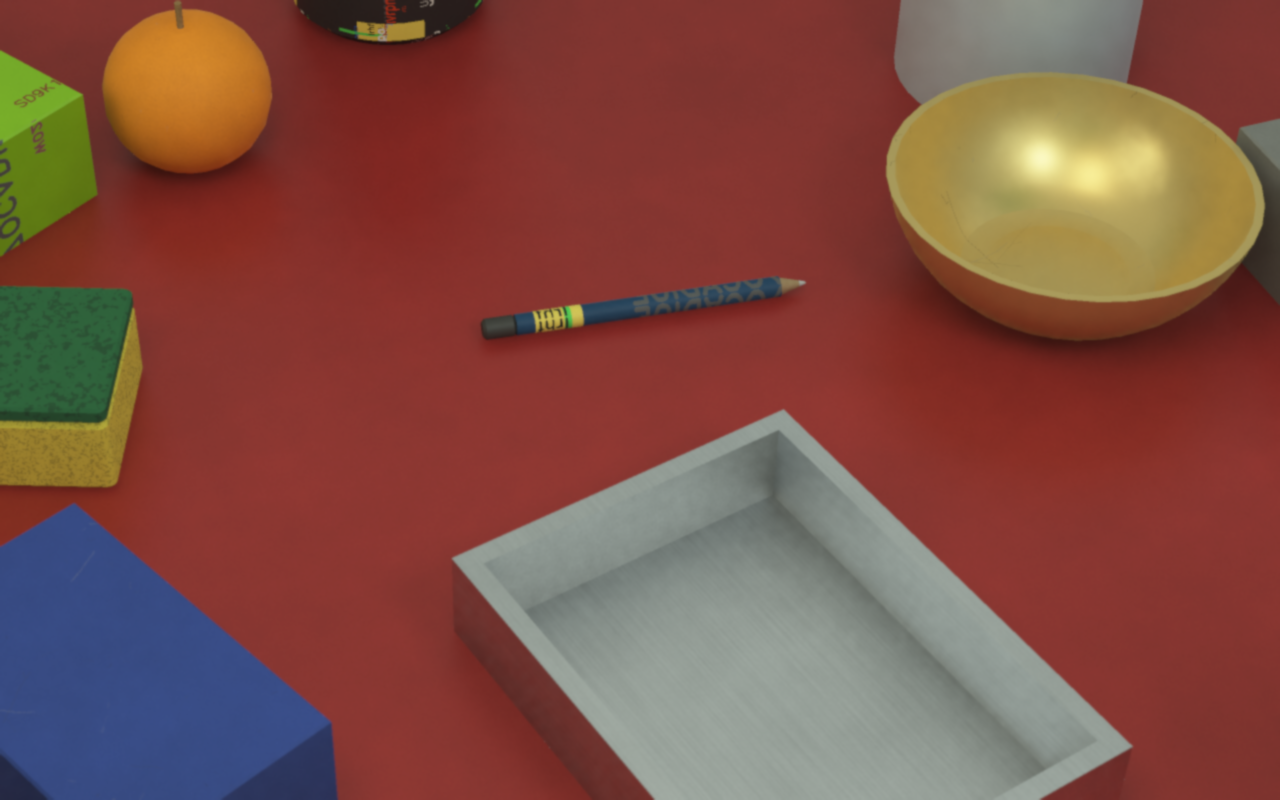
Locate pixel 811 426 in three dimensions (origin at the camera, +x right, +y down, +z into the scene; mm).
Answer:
(57, 9, 816)

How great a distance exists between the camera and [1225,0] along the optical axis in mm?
1014

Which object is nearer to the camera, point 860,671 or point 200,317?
point 860,671

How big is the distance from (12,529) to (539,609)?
6.63 inches

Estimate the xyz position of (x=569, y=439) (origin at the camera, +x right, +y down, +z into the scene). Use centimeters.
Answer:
(-2.3, 1.3, 80.8)

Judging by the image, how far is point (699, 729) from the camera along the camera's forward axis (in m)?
0.715

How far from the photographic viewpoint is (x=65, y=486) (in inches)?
30.89

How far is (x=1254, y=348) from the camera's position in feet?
2.798

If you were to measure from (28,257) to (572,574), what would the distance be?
250 millimetres

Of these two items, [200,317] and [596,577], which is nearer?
[596,577]

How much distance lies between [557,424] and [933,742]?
17.5 centimetres

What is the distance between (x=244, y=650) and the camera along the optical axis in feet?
2.189

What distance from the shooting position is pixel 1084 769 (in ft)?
2.205

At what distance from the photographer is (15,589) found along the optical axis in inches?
26.82

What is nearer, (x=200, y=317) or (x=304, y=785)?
(x=304, y=785)

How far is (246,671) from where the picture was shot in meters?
0.662

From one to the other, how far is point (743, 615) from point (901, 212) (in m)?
0.163

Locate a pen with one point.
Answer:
(636,307)
